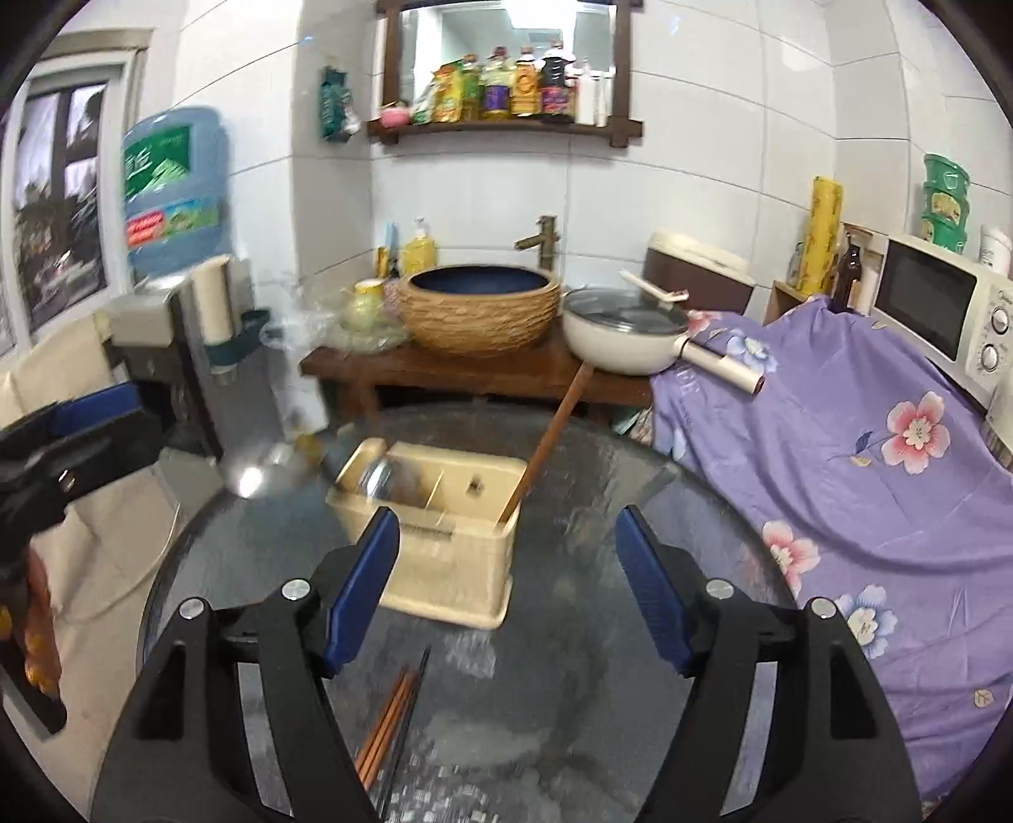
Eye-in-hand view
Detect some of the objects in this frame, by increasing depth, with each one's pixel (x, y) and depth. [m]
metal ladle: [387, 478], 0.281 m
beige plastic utensil holder: [453, 565], 0.289 m
white frying pan: [611, 330], 0.719 m
brown woven basin: [462, 309], 0.753 m
brass faucet: [547, 238], 0.979 m
yellow soap bottle: [419, 254], 1.057 m

